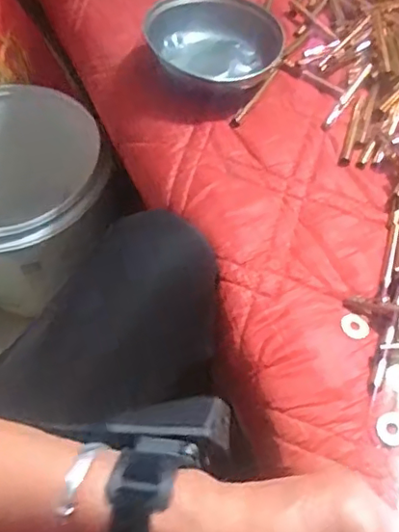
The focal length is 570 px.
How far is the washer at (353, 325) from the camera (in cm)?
44.9
